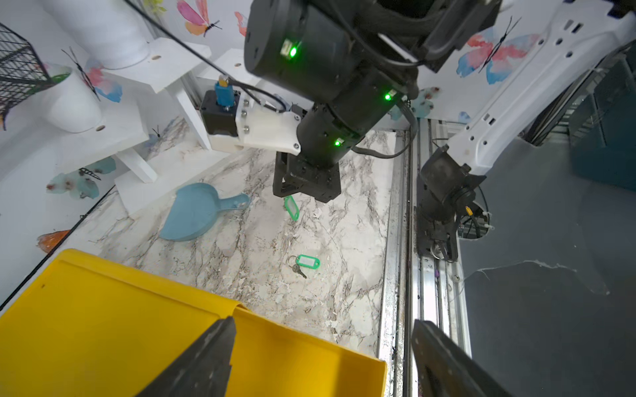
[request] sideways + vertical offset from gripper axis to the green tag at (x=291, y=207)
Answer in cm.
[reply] left 5.1 centimeters, then down 9.6 centimeters
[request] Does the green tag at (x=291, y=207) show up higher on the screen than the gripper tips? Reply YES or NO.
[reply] YES
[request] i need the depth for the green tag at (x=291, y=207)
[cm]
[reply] 38.8 centimeters
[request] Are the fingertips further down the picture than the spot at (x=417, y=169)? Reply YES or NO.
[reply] YES
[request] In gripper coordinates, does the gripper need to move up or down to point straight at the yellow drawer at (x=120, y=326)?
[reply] down
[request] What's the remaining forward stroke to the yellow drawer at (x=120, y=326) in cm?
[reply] 6.1 centimeters
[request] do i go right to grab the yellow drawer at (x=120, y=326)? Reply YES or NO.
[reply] NO
